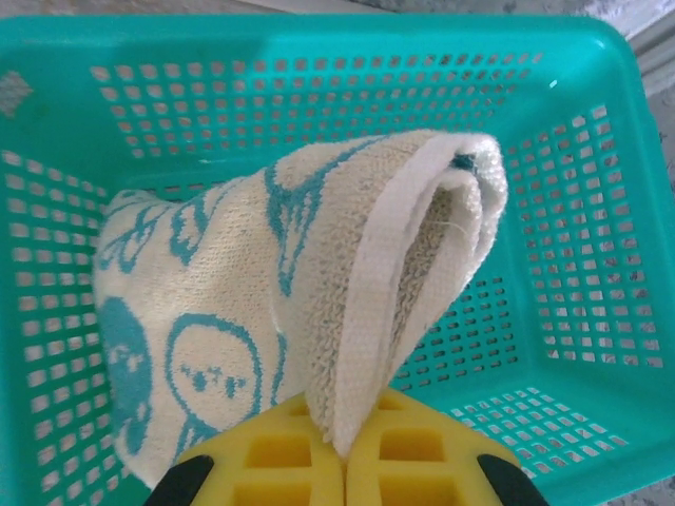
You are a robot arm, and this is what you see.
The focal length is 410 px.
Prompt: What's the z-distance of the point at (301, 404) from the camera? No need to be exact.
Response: 8 centimeters

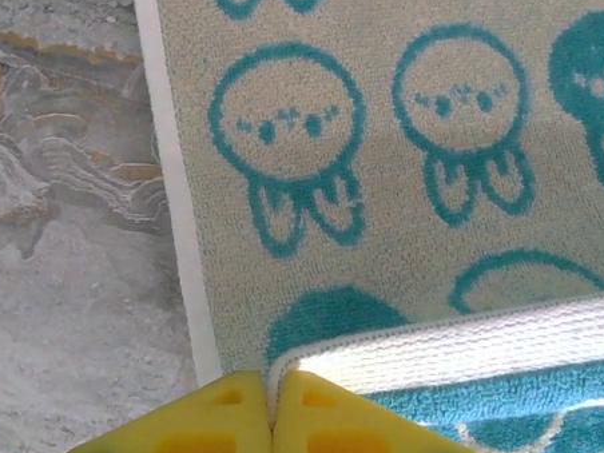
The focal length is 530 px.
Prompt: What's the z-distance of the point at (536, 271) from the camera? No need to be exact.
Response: 18 centimeters

